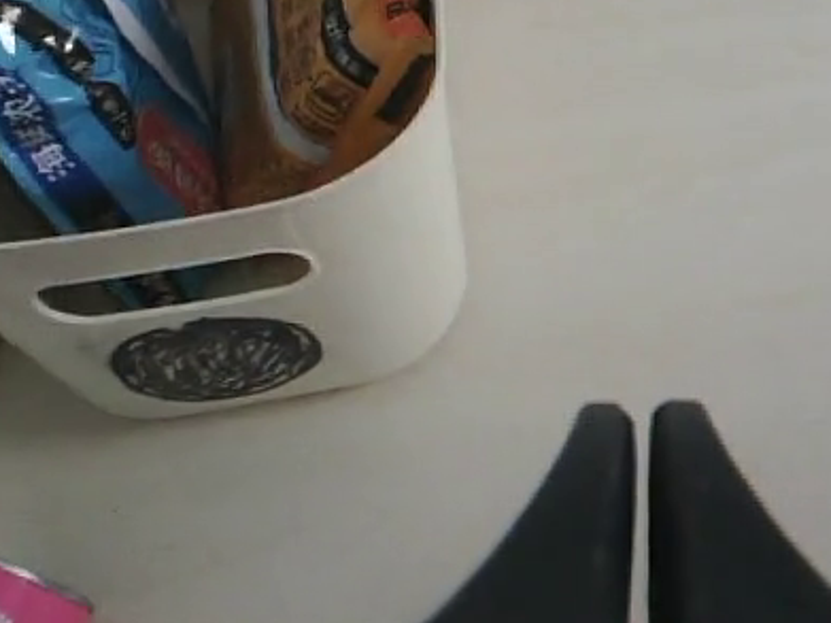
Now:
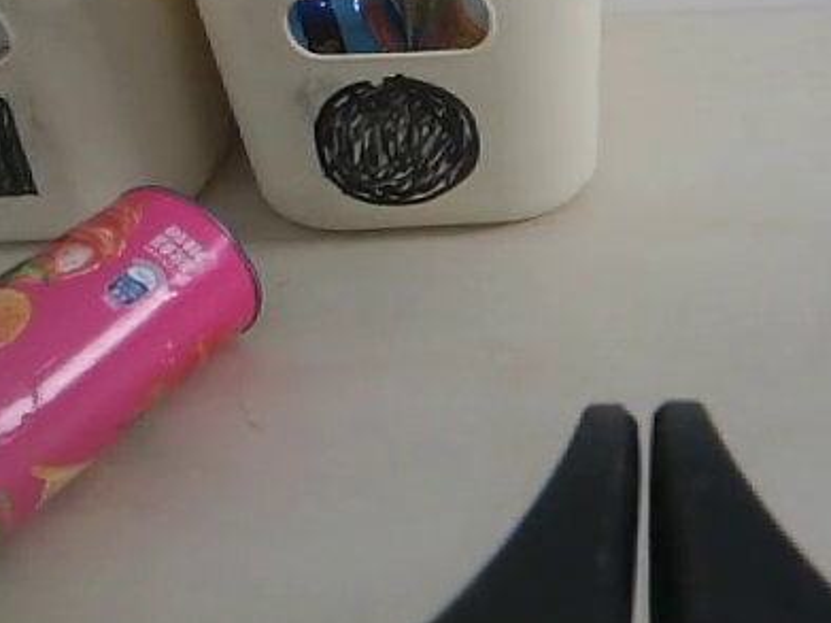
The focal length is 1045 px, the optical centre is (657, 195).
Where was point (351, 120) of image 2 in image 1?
[154, 354]
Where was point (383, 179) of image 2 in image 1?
[210, 384]
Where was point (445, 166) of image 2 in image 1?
[283, 366]
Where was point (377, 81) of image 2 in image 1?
[176, 326]
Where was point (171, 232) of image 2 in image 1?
out of view
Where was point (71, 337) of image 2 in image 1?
out of view
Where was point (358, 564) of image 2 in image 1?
out of view
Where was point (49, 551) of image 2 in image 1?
out of view
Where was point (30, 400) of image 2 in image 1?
out of view
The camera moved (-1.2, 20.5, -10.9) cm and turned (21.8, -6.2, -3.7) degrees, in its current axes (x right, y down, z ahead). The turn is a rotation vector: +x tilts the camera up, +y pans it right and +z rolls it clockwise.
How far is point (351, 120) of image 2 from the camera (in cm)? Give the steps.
Same point in image 1: (154, 354)
Lens distortion: small
Without the rotation = (154, 354) rotated by (-21.8, 6.2, 3.7) degrees = (208, 754)
Parallax in y = 754 - 120 = 634 px
Pixels from centre = 754 - 195 = 559 px
Depth = (focal length * move down - pixels from centre * move ahead) / parallax = (1045 * 20.5 - 559 * (-10.9)) / 634 = (21422.5 - (-6093.1)) / 634 = 27515.6 / 634 = 43.4 cm
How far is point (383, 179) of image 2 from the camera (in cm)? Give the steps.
Same point in image 1: (210, 384)
Lens distortion: small
Without the rotation = (210, 384) rotated by (-21.8, 6.2, 3.7) degrees = (258, 798)
Parallax in y = 798 - 179 = 619 px
Pixels from centre = 798 - 195 = 603 px
Depth = (focal length * move down - pixels from centre * move ahead) / parallax = (1045 * 20.5 - 603 * (-10.9)) / 619 = (21422.5 - (-6572.7)) / 619 = 27995.2 / 619 = 45.2 cm
